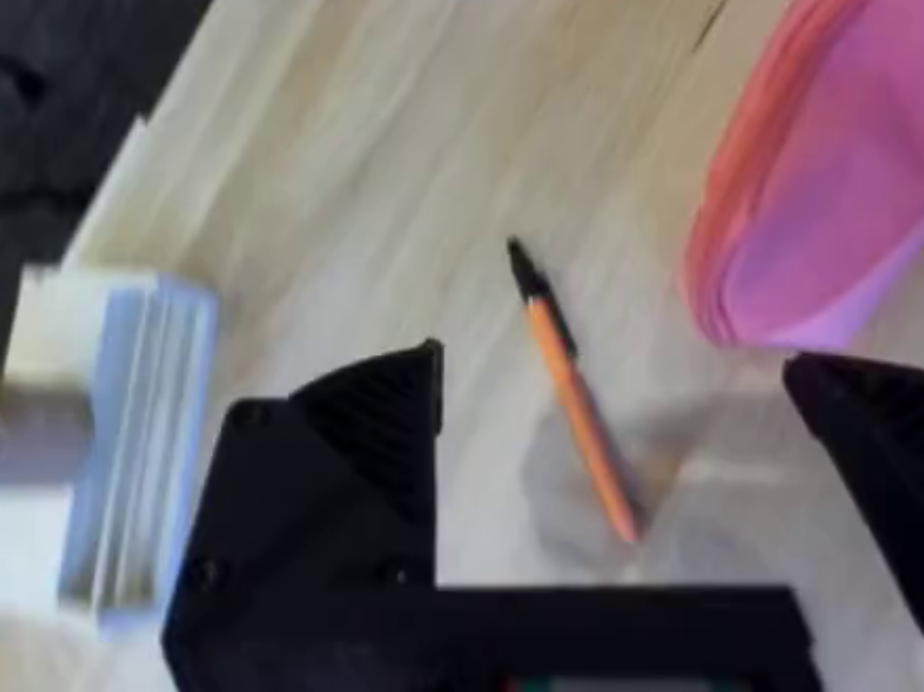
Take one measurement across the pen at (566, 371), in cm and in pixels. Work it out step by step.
Physical span ≈ 15.3 cm
Endpoints: (514, 239), (633, 540)
Span in pixels = √((633 - 514)² + (540 - 239)²) = 324 px
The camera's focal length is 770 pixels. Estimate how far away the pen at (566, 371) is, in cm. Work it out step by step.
Depth = focal length · physical span / span in pixels = 770 · 15.3 / 324 = 36.4 cm
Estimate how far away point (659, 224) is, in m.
0.36
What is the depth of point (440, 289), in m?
0.41
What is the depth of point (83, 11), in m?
1.99
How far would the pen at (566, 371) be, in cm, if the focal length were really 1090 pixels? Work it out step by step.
Depth = focal length · physical span / span in pixels = 1090 · 15.3 / 324 = 51.5 cm
